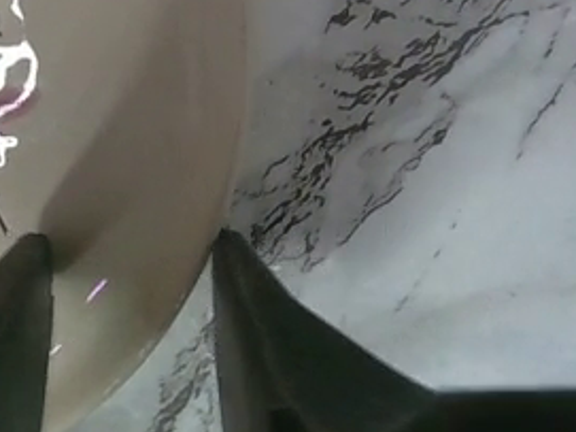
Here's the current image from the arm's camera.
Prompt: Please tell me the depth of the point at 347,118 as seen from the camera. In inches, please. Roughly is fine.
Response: 6 in.

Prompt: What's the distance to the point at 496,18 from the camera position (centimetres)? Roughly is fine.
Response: 14 cm.

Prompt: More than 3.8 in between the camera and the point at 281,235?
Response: Yes.

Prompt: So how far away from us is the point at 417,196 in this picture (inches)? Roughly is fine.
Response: 6 in.

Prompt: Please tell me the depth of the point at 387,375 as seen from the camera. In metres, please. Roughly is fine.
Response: 0.09 m.

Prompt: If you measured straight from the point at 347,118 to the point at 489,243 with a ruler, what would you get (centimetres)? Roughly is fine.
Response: 3 cm.

